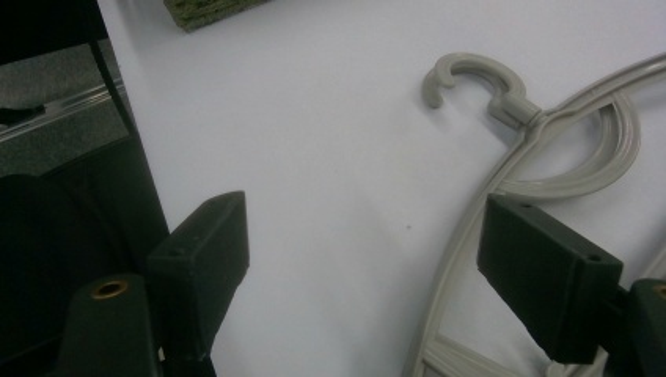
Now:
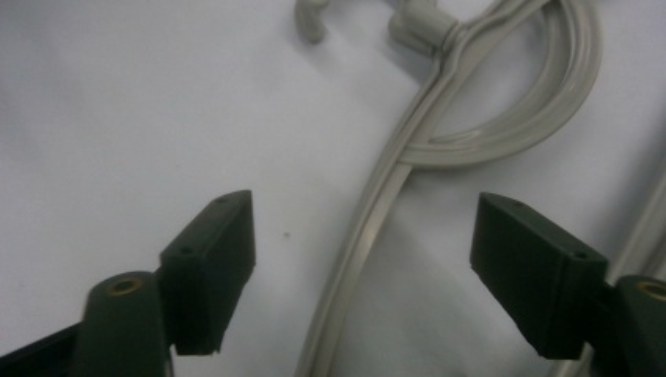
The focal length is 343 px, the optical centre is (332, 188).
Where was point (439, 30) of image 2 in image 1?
[527, 113]
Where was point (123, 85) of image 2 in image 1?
[301, 114]
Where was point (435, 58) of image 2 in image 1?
[521, 131]
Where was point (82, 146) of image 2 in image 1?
[271, 148]
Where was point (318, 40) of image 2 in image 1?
[436, 106]
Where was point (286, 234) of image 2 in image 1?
[408, 226]
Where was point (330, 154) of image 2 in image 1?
[441, 181]
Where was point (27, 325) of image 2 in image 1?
hidden
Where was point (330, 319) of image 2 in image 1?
[437, 284]
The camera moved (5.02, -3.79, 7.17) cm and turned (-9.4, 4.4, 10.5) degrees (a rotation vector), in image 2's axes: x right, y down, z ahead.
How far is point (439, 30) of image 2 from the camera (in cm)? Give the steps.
In image 1: (527, 113)
Lens distortion: small
Without the rotation = (527, 113) rotated by (9.4, -4.4, -10.5) degrees = (482, 22)
Parallax in x = 482 - 439 = 43 px
Pixels from centre = 482 - 332 = 150 px
Depth = (focal length * move right - pixels from centre * move ahead) / parallax = (343 * 5.02 - 150 * 7.17) / 43 = (1721.86 - 1075.5) / 43 = 646.36 / 43 = 15.0 cm
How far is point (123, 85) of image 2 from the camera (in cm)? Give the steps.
In image 1: (301, 114)
Lens distortion: small
Without the rotation = (301, 114) rotated by (9.4, -4.4, -10.5) degrees = (253, 61)
Parallax in x = 253 - 123 = 130 px
Pixels from centre = 253 - 332 = -79 px
Depth = (focal length * move right - pixels from centre * move ahead) / parallax = (343 * 5.02 - (-79) * 7.17) / 130 = (1721.86 - (-566.43)) / 130 = 2288.29 / 130 = 17.6 cm
